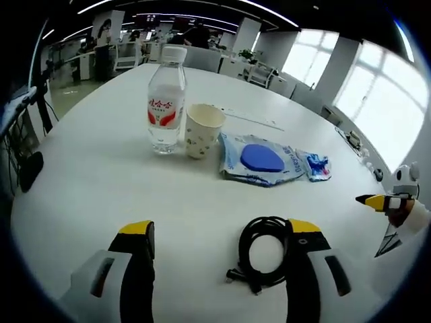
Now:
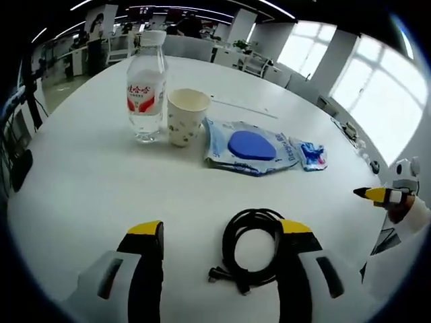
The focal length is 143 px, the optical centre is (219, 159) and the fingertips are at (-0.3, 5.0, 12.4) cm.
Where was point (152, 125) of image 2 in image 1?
[172, 138]
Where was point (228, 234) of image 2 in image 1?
[244, 239]
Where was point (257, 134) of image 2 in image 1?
[266, 147]
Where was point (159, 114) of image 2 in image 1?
[178, 128]
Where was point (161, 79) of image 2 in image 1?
[181, 95]
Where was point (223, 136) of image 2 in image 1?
[236, 150]
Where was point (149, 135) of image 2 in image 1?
[167, 147]
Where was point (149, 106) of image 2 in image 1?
[170, 120]
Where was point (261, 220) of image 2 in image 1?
[271, 226]
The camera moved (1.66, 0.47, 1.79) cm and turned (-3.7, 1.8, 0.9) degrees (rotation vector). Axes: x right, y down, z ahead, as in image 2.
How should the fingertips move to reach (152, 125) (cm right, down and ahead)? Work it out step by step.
Match in image 1: (172, 138)
Lens distortion: too large to triangulate
Depth by eye ≈ 19.3 cm
Right of the camera ≈ -10.1 cm
Down from the camera ≈ -5.2 cm
Offset = (right, down, depth) − fingertips = (-10.1, -5.2, 19.3) − (-0.3, 5.0, 12.4) = (-9.8, -10.2, 6.9) cm
Between the fingers? no
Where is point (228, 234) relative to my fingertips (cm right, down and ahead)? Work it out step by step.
Match in image 1: (244, 239)
Lens distortion: too large to triangulate
Depth by eye ≈ 15.2 cm
Right of the camera ≈ 1.0 cm
Down from the camera ≈ 8.8 cm
Offset = (right, down, depth) − fingertips = (1.0, 8.8, 15.2) − (-0.3, 5.0, 12.4) = (1.3, 3.8, 2.8) cm
Between the fingers? no
